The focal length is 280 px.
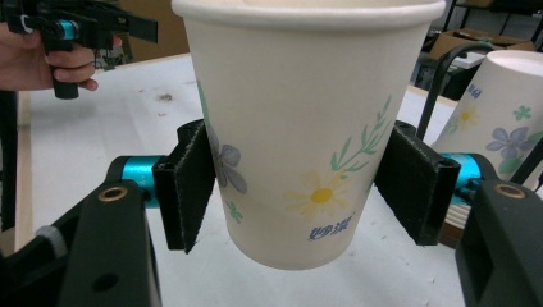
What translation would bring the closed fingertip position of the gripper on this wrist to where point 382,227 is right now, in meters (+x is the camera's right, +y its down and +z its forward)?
(0.082, 0.054, 0.115)

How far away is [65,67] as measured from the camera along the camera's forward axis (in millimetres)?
315

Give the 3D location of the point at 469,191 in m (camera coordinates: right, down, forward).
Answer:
(0.053, 0.010, 0.073)

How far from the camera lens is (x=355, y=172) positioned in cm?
7.4

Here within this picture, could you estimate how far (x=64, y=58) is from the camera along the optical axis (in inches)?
12.06

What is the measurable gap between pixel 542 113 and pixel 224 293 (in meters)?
0.219

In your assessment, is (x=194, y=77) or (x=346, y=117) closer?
(x=346, y=117)

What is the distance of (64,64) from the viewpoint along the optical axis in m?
0.312

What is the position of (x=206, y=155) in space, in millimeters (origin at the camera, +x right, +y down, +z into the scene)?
(-21, 1, 91)

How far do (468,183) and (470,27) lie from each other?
11.323ft

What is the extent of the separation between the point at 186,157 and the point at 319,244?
4.9 cm

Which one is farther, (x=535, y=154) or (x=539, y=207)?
(x=535, y=154)

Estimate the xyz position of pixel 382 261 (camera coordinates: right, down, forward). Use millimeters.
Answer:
(81, 79, 202)

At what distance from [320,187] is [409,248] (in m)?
0.177

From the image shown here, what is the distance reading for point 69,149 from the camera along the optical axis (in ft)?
1.026

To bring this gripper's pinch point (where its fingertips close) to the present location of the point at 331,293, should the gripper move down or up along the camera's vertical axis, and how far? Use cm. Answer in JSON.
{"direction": "down", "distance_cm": 8.6}

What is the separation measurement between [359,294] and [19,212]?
0.281 meters

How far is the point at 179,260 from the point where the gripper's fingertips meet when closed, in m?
0.136

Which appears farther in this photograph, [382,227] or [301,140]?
[382,227]

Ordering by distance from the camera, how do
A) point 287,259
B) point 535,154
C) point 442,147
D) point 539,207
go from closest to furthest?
point 539,207, point 287,259, point 535,154, point 442,147

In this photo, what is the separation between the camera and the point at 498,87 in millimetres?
168

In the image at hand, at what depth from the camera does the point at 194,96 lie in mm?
427

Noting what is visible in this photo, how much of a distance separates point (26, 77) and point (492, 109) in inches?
17.84

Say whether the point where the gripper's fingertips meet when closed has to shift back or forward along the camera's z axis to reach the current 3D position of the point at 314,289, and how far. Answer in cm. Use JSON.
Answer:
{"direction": "forward", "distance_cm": 7.2}

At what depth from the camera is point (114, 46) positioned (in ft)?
1.038

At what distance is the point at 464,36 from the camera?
7.114 ft

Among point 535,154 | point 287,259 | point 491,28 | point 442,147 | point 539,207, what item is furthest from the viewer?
point 491,28
